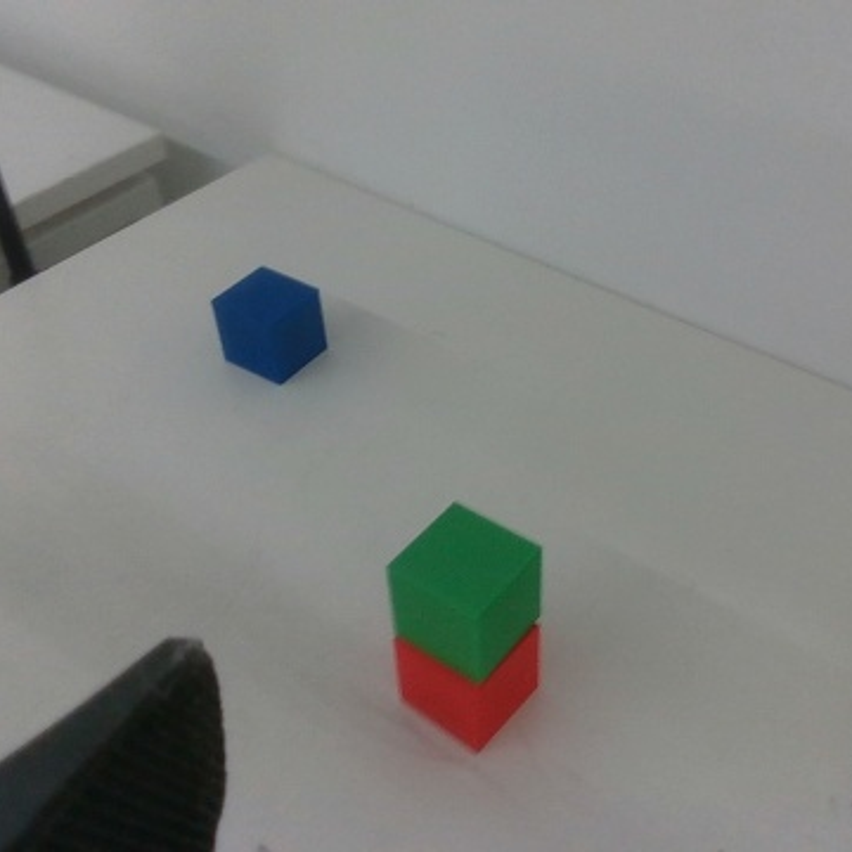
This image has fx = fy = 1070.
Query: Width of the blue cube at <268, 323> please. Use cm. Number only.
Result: 6.6
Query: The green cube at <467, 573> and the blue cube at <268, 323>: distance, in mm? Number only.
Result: 279
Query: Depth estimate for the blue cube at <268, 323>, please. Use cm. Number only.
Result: 67.6
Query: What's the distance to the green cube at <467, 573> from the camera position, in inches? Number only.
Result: 18.3
